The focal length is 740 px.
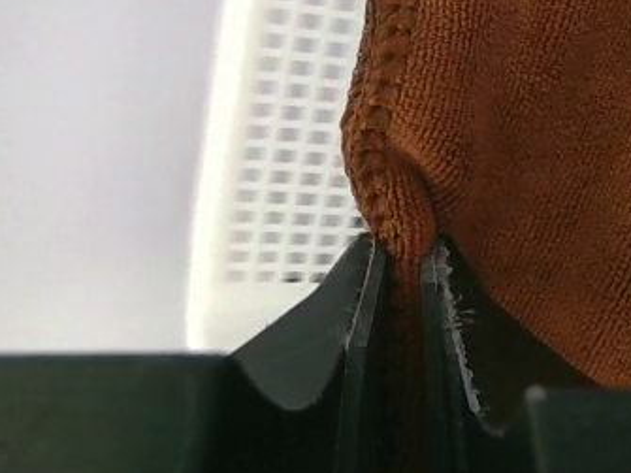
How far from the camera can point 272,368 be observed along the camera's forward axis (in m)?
0.082

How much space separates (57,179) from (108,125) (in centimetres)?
4.0

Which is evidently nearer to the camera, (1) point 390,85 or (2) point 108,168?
(1) point 390,85

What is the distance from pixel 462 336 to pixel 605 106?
0.205 ft

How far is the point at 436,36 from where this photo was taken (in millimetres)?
122

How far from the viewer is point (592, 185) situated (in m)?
0.132

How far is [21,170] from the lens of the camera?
0.406 metres

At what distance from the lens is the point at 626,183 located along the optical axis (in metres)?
0.131

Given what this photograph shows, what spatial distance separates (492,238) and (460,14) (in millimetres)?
41

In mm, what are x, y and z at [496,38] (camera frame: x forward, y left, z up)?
(124, -31, 35)

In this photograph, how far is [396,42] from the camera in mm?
123

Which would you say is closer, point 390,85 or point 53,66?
point 390,85

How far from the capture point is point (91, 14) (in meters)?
0.373

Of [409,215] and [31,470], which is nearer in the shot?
[31,470]

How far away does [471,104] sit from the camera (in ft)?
0.415

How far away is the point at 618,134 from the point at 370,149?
0.047 metres

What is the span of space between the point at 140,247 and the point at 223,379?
44.0 centimetres

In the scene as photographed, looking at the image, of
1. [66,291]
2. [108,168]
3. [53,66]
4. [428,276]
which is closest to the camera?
[428,276]

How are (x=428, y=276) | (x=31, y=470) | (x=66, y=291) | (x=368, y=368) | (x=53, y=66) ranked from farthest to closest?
1. (x=66, y=291)
2. (x=53, y=66)
3. (x=428, y=276)
4. (x=368, y=368)
5. (x=31, y=470)

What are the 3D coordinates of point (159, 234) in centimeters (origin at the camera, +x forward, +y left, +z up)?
(46.8, 9.4, 0.2)

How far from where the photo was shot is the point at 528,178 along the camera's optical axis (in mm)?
132

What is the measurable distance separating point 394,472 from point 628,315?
0.185ft

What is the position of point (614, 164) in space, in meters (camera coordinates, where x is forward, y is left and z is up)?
(0.131, -0.056, 0.013)
